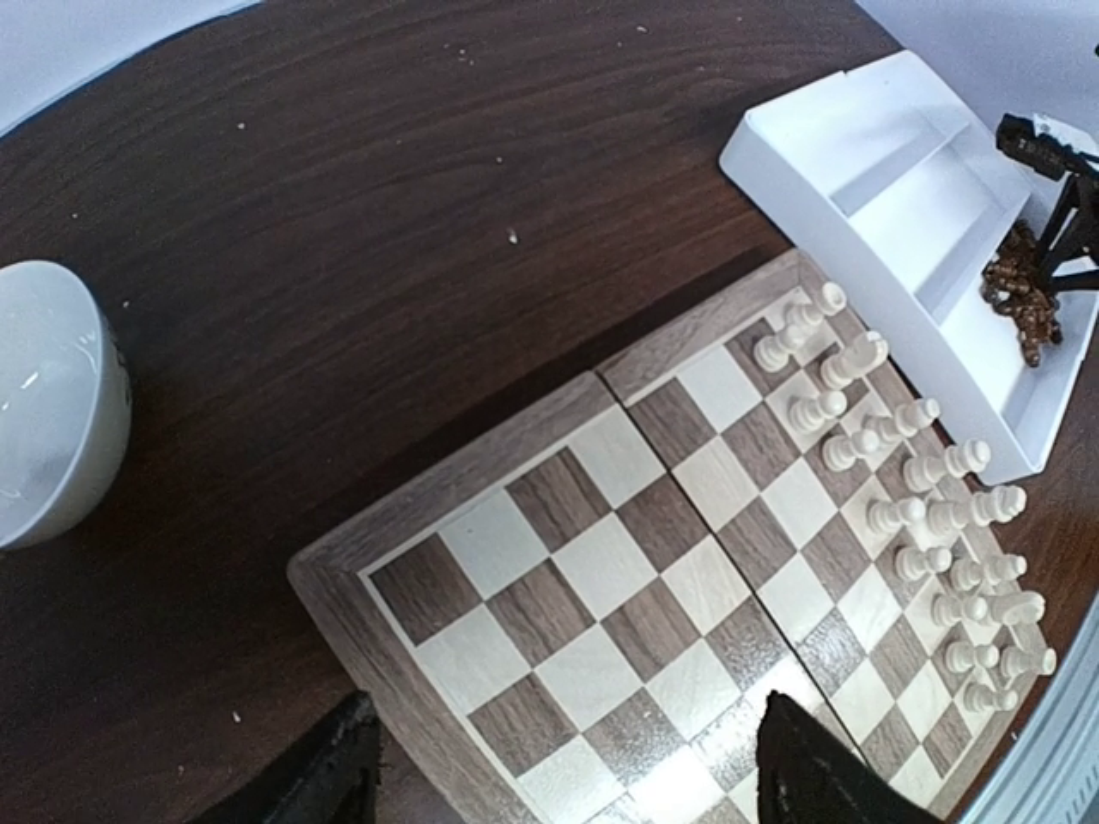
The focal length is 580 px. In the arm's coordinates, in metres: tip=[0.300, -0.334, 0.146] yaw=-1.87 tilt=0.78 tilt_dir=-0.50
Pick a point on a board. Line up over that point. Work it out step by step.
Board: at (570, 617)
Going straight down, the gripper lands at: (509, 674)
Offset right in the image ≈ 0.022 m
Offset up in the image ≈ 0.021 m
Image right, in the arm's axes = (cos(yaw), sin(yaw)) = (cos(-1.87), sin(-1.87)) = (-0.295, -0.956)
Image up, in the arm's axes = (-sin(yaw), cos(yaw)) = (0.956, -0.295)
Move = offset right × image right + offset up × image up = 0.022 × (-0.295, -0.956) + 0.021 × (0.956, -0.295) = (0.014, -0.027) m
New position = tip + move = (0.300, -0.334) + (0.014, -0.027) = (0.314, -0.361) m
Distance to move = √(0.014² + (-0.027)²) = 0.030 m
Already lined up (within 0.02 m)? 0.030 ≥ 0.02, so no
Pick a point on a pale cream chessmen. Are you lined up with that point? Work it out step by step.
Pale cream chessmen: at (868, 351)
Going straight down, the gripper lands at: (509, 674)
Offset right in the image ≈ 0.146 m
Offset up in the image ≈ 0.127 m
Image right, in the arm's axes = (cos(yaw), sin(yaw)) = (cos(-1.87), sin(-1.87)) = (-0.295, -0.956)
Image up, in the arm's axes = (-sin(yaw), cos(yaw)) = (0.956, -0.295)
Move = offset right × image right + offset up × image up = 0.146 × (-0.295, -0.956) + 0.127 × (0.956, -0.295) = (0.078, -0.177) m
New position = tip + move = (0.300, -0.334) + (0.078, -0.177) = (0.378, -0.511) m
Distance to move = √(0.078² + (-0.177)²) = 0.193 m
Lined up (within 0.02 m)? 0.193 ≥ 0.02, so no
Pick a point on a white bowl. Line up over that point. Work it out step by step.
White bowl: at (62, 368)
Going straight down, the gripper lands at: (509, 674)
Offset right in the image ≈ -0.208 m
Offset up in the image ≈ 0.105 m
Image right, in the arm's axes = (cos(yaw), sin(yaw)) = (cos(-1.87), sin(-1.87)) = (-0.295, -0.956)
Image up, in the arm's axes = (-sin(yaw), cos(yaw)) = (0.956, -0.295)
Move = offset right × image right + offset up × image up = -0.208 × (-0.295, -0.956) + 0.105 × (0.956, -0.295) = (0.162, 0.168) m
New position = tip + move = (0.300, -0.334) + (0.162, 0.168) = (0.462, -0.166) m
Distance to move = √(0.162² + 0.168²) = 0.233 m
Already lined up (within 0.02 m)? 0.233 ≥ 0.02, so no
